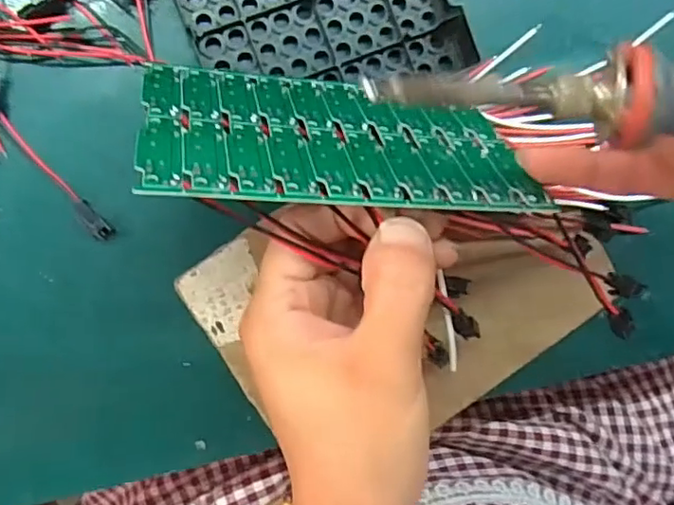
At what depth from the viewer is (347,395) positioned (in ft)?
0.633

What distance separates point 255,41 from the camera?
0.263 meters

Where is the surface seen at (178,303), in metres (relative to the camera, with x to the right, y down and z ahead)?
(-0.071, 0.023, 0.267)

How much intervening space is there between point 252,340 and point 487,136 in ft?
0.403

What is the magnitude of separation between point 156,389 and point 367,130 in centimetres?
14.6

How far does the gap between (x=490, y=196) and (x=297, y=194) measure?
0.068 m

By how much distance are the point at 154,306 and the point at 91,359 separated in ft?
0.117

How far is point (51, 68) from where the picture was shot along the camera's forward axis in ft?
0.845

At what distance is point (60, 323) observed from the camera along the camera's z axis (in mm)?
258

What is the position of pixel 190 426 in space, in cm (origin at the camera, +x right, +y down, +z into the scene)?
(-6.6, 7.8, 26.9)

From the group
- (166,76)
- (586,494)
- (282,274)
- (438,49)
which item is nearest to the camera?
(282,274)

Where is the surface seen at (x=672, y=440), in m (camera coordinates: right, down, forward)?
(0.246, 0.137, 0.457)

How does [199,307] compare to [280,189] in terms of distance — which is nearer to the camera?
[280,189]

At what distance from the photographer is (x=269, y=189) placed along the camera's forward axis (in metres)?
0.184

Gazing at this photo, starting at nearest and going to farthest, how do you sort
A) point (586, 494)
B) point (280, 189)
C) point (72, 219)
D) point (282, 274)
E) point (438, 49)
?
point (280, 189) < point (282, 274) < point (72, 219) < point (438, 49) < point (586, 494)

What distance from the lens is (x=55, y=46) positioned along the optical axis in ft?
0.816

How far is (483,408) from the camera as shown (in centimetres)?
43.8

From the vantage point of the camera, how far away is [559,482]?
0.432 metres

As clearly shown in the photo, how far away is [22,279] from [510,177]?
204 millimetres

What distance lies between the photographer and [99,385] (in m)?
0.263

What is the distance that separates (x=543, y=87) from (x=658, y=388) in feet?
1.234

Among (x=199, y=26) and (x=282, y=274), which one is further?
(x=199, y=26)

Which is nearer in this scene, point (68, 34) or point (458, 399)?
point (68, 34)
